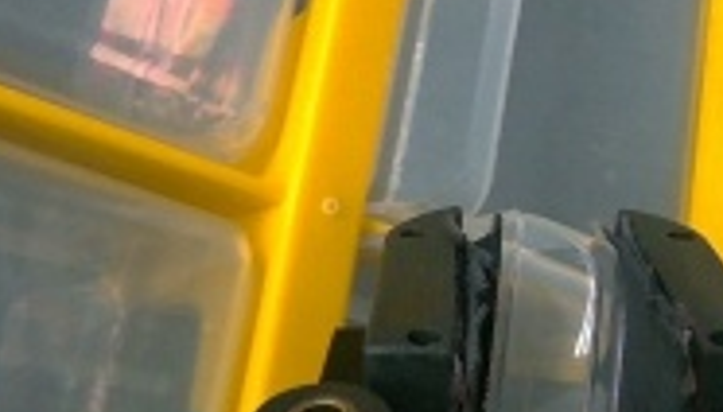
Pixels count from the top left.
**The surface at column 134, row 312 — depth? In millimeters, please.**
104 mm, roughly.

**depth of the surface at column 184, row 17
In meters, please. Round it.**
0.11 m.

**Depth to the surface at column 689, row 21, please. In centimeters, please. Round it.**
Approximately 18 cm.

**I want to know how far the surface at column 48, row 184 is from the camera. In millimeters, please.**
The surface at column 48, row 184 sits about 100 mm away.

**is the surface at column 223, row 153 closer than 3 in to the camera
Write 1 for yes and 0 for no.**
0

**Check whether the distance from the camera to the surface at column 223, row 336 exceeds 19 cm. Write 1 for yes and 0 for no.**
0

